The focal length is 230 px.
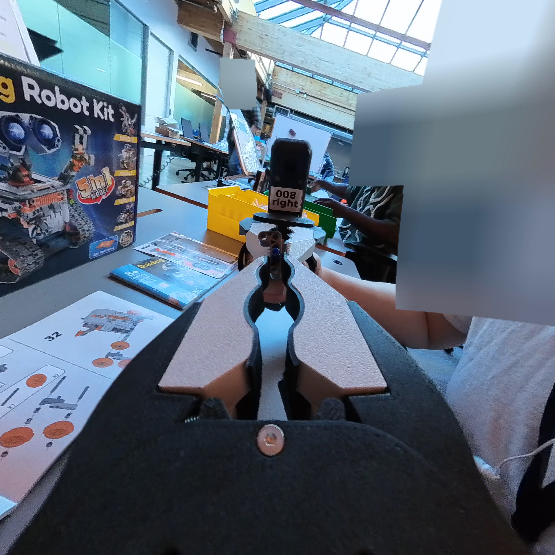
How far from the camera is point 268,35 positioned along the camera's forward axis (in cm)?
487.1

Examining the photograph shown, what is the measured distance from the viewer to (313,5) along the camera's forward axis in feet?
14.886

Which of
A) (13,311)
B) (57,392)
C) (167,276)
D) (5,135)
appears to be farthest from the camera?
(167,276)

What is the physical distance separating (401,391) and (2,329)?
0.337 meters

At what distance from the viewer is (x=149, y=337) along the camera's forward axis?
0.870ft

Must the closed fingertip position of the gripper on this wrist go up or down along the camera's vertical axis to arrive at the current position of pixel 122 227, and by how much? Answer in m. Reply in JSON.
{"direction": "up", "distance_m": 0.068}

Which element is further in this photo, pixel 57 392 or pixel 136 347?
pixel 136 347

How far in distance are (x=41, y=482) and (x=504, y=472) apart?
0.341 meters

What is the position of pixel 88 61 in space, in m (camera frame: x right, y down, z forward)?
(-3.028, -3.453, 3.721)

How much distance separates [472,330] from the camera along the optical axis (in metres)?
0.277

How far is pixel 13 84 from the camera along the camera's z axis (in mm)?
202

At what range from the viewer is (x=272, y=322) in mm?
361

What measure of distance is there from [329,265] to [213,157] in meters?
4.659

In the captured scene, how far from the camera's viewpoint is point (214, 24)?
4975 millimetres

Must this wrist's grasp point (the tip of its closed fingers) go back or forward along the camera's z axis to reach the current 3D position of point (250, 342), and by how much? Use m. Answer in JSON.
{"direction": "back", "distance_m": 0.075}

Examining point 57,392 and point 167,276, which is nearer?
point 57,392

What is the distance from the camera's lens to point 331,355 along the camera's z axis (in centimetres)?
7.3

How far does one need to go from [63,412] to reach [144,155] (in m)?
5.662

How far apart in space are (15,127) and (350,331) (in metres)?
0.334

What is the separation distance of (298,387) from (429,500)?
0.039 metres

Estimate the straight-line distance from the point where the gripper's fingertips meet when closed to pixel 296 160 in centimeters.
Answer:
15.6

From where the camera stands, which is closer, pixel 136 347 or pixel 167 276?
pixel 136 347

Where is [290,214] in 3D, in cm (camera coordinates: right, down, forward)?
(1.6, -8.1, 29.8)

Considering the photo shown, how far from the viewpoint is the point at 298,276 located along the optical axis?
0.364 feet

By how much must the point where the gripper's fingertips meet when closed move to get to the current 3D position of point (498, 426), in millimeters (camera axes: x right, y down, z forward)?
(195, 146, 53)

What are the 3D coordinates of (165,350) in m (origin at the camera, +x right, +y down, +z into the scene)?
(-0.036, 0.023, 0.075)

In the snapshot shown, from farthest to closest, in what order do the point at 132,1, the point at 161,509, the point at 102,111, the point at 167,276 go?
1. the point at 132,1
2. the point at 167,276
3. the point at 102,111
4. the point at 161,509
